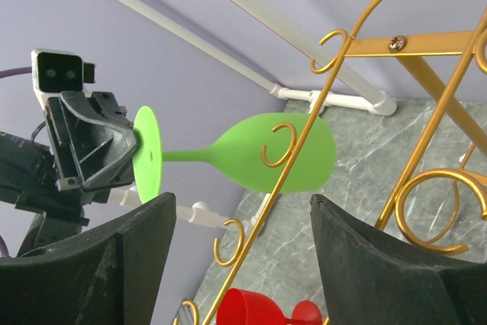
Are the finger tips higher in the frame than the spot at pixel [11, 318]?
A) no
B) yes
B
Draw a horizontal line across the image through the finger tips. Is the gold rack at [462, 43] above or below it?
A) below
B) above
B
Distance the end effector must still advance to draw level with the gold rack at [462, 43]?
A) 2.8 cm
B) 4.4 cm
B
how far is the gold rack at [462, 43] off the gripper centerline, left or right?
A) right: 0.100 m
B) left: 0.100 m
A
